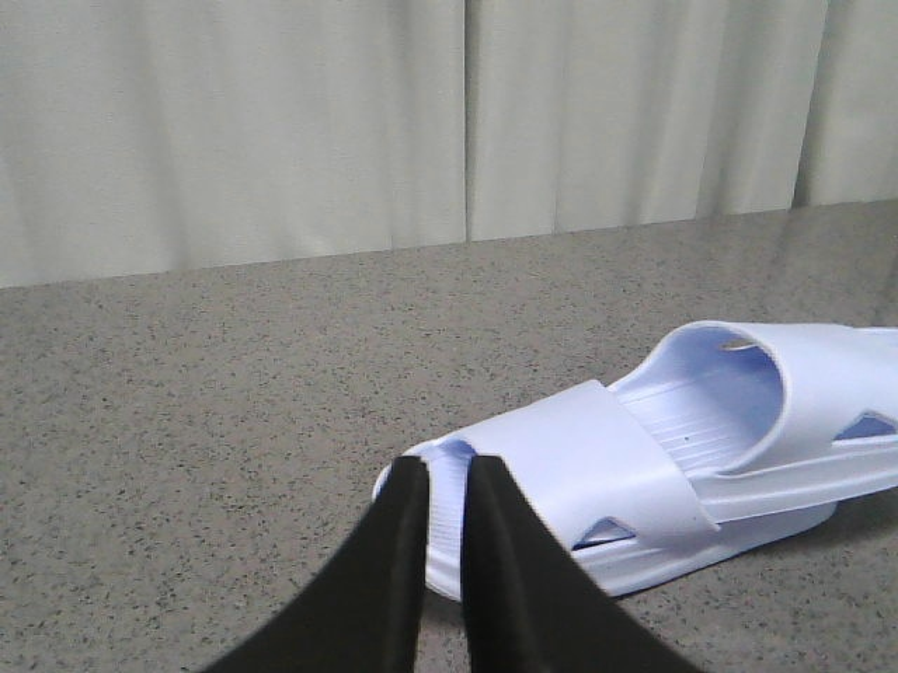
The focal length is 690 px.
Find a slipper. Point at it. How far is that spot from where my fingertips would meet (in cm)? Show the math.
Where the fingertips would meet: pixel (447, 505), depth ~ 11.6 cm
Slipper: pixel (721, 449), depth ~ 32.1 cm
Forward = object depth - fingertip depth = 32.1 - 11.6 = 20.5 cm
Right of the fingertips ~ 12.6 cm
Down from the fingertips ~ 3.2 cm
Straight-line distance = sqrt(forward**2 + right**2 + down**2) = sqrt(20.5**2 + 12.6**2 + 3.2**2) = 24.3 cm
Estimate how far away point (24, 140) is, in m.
0.489
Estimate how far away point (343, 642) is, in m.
0.064
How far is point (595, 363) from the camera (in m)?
0.471
